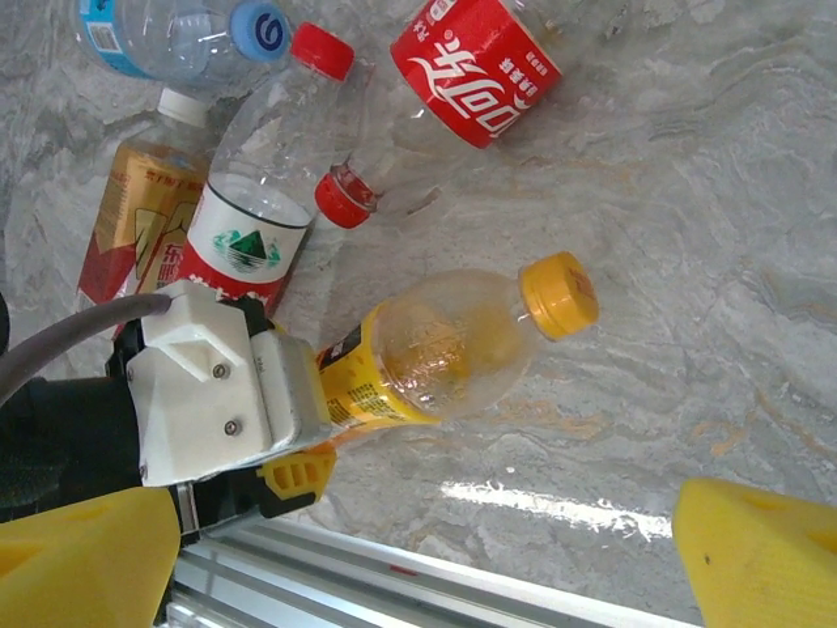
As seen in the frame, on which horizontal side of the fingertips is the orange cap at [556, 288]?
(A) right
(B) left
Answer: (A)
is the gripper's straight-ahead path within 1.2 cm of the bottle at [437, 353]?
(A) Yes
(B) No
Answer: (B)
